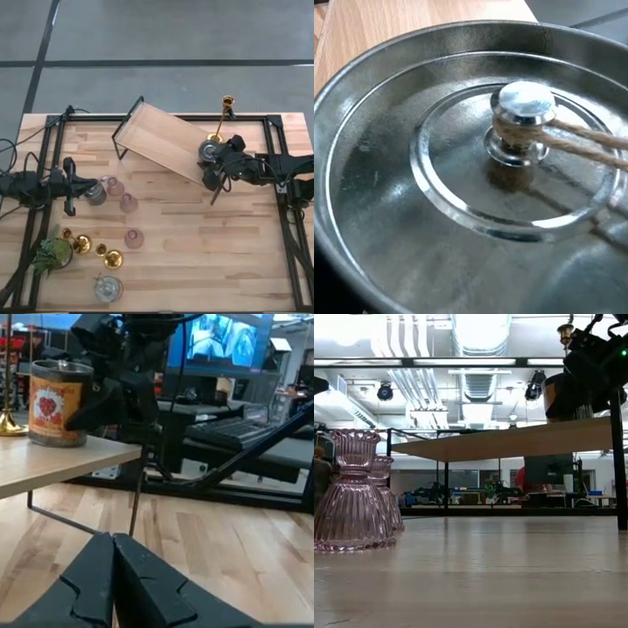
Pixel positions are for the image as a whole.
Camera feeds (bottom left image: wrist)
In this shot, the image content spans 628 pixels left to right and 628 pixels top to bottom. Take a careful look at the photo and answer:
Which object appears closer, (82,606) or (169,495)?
(82,606)

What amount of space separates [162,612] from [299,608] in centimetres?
40.5

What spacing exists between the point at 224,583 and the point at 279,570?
8.8 cm

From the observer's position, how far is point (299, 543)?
578mm

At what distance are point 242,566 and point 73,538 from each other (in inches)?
8.40

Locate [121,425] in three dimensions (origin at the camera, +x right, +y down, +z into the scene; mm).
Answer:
(-46, -58, 471)

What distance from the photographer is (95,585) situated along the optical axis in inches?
2.75

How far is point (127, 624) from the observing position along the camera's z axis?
8.3cm

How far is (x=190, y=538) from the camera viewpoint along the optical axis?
53.1 cm

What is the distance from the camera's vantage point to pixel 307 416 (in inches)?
27.71

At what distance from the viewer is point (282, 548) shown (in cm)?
55.4

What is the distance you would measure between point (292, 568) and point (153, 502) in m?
0.23

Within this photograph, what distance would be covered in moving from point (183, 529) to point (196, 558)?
79mm

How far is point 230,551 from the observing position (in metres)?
0.52

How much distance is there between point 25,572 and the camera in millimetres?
369

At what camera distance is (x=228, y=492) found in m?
0.71

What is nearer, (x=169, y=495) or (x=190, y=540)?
(x=190, y=540)

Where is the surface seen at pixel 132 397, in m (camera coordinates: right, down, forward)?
(-0.031, -0.090, 0.454)

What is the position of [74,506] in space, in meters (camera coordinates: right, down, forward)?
(-0.128, 0.054, 0.552)

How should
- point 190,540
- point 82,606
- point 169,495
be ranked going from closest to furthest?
1. point 82,606
2. point 190,540
3. point 169,495

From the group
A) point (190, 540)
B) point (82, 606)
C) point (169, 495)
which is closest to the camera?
point (82, 606)

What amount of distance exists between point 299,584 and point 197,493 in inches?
10.62
